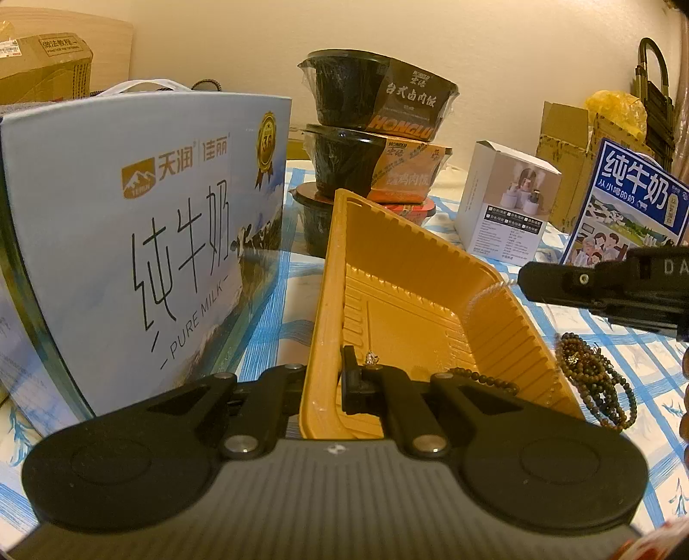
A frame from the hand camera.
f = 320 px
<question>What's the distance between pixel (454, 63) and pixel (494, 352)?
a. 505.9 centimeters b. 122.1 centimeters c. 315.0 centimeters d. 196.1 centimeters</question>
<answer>b. 122.1 centimeters</answer>
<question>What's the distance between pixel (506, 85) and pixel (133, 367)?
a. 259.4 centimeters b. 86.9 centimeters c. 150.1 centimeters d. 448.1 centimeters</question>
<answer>c. 150.1 centimeters</answer>
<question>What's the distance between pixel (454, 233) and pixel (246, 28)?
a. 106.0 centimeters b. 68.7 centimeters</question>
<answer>a. 106.0 centimeters</answer>
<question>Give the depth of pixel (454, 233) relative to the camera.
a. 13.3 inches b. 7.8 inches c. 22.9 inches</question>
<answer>c. 22.9 inches</answer>
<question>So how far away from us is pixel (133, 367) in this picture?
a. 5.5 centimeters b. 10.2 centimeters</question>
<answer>b. 10.2 centimeters</answer>
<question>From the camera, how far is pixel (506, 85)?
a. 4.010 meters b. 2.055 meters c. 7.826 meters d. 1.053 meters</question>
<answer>d. 1.053 meters</answer>
